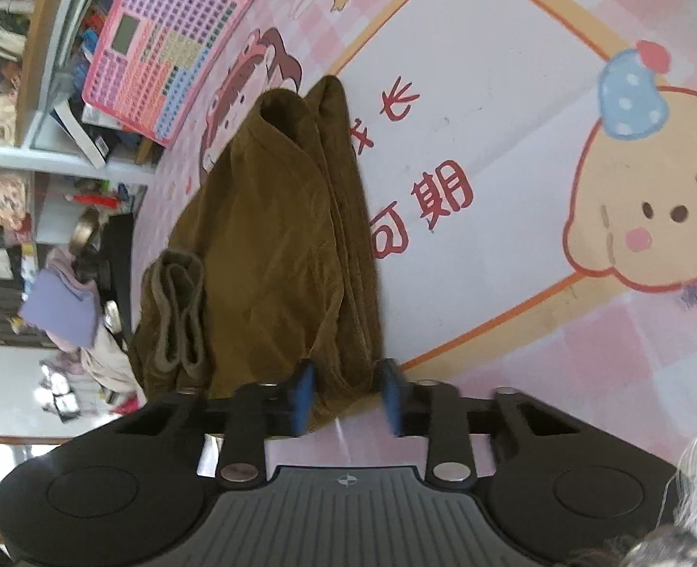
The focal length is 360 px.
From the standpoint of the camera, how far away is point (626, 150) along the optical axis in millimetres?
95

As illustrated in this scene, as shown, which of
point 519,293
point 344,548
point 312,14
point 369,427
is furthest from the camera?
point 312,14

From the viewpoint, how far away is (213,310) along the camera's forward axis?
29.6 cm

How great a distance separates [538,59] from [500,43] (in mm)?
23

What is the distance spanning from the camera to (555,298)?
0.382 feet

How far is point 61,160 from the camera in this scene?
0.528 m

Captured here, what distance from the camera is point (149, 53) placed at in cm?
42.5

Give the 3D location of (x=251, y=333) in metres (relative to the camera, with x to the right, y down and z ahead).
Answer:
(-0.065, 0.033, 0.234)

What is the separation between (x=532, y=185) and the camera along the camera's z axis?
12.5cm

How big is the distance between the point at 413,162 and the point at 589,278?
0.329 ft

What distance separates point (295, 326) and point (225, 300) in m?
0.104

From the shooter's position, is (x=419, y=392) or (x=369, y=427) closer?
(x=419, y=392)

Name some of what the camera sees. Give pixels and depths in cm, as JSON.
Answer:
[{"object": "garment", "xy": [270, 230], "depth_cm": 23.3}]

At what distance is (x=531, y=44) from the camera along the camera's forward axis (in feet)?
0.395

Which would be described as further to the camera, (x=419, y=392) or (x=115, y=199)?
(x=115, y=199)

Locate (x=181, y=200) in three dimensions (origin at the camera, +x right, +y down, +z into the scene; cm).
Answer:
(-23.8, -11.9, 46.6)

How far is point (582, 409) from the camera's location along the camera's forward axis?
10.4 cm

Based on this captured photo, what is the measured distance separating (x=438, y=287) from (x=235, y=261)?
17.1 centimetres
